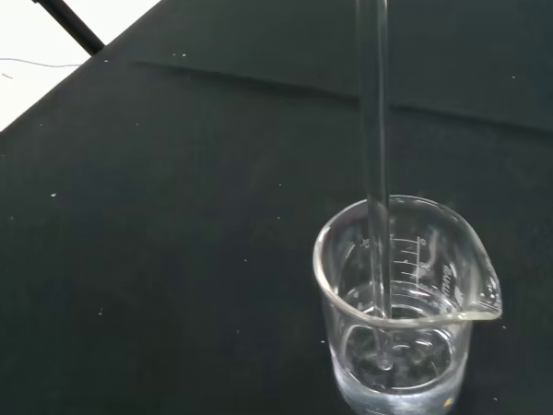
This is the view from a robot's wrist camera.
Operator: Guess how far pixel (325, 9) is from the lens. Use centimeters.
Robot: Roughly 56.7 cm.
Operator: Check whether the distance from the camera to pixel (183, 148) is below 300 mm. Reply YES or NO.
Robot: NO.
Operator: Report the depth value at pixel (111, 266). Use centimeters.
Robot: About 37.3 cm from the camera.
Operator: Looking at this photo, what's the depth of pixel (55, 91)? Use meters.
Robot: It's 0.534 m away.
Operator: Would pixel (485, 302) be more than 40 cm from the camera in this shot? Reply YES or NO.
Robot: NO.
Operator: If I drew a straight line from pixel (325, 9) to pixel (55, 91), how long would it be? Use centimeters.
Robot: roughly 27.4 cm
